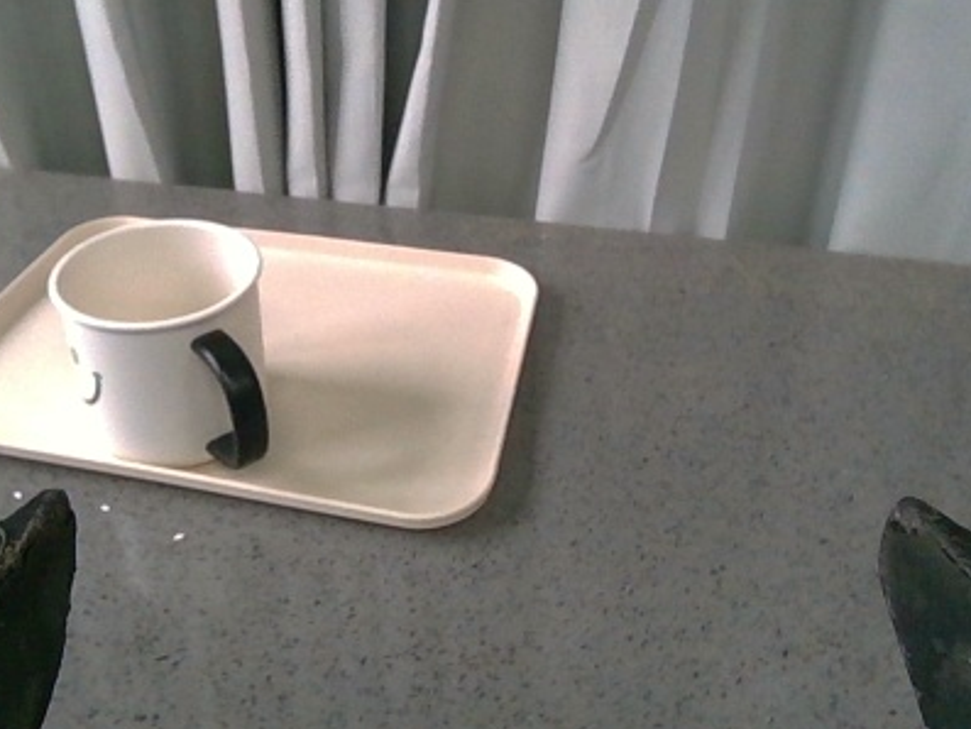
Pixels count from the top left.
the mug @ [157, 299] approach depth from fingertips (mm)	352
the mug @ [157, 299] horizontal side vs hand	left
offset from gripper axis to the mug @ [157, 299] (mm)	131 left, 174 down
